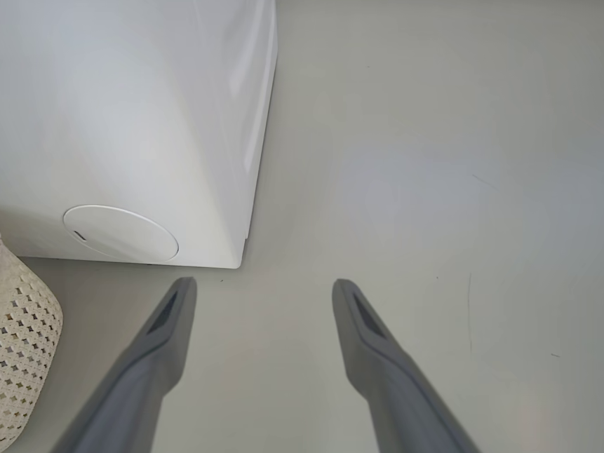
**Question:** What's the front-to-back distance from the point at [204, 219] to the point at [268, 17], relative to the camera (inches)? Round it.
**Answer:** 7

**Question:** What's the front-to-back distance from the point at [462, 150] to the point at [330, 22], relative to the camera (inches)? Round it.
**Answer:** 7

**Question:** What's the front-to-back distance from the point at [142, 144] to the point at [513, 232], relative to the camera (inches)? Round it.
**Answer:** 8

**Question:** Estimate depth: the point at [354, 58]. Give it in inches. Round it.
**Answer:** 23

